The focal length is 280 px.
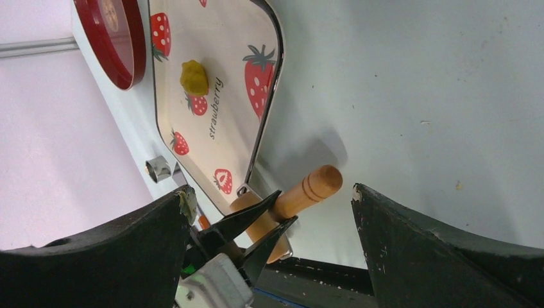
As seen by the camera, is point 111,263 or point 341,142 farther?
point 341,142

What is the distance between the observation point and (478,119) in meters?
0.173

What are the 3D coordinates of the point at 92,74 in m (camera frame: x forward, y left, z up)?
(0.861, 0.571, 0.254)

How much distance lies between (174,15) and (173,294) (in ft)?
1.235

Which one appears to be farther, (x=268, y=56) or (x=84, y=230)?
(x=84, y=230)

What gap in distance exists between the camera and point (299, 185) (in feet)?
0.923

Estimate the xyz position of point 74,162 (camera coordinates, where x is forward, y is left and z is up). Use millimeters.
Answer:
(821, 602, -20)

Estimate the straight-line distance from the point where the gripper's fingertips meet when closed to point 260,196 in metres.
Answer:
0.229

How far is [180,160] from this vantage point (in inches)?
22.12

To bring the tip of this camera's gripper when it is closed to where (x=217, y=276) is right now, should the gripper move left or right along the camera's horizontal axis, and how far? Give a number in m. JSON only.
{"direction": "left", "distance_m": 0.037}

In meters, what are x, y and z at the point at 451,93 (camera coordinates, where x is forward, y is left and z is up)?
(0.178, -0.115, 0.040)

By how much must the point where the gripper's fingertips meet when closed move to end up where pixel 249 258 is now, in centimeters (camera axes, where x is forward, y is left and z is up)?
(10.0, 2.2, -7.6)

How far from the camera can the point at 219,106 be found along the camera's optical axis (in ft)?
1.263

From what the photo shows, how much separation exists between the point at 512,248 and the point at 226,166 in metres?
0.398

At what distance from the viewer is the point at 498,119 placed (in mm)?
166

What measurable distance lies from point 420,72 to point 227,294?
0.197m

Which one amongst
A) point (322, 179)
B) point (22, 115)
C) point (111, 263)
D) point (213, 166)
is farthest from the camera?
point (22, 115)

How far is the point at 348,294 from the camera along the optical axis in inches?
13.35

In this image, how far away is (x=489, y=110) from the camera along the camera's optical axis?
6.59 inches

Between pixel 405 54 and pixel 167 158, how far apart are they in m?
0.564

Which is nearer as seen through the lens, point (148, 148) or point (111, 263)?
point (111, 263)

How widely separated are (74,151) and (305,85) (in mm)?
849

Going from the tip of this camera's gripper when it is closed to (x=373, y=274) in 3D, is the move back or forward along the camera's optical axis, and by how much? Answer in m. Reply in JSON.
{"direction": "back", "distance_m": 0.031}

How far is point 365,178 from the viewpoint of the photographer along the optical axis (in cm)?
25.4

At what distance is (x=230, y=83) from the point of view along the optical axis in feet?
1.135

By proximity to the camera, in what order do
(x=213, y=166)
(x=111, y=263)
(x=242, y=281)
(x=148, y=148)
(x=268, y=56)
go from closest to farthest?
(x=111, y=263), (x=242, y=281), (x=268, y=56), (x=213, y=166), (x=148, y=148)

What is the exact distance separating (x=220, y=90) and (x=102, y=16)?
16.95 inches
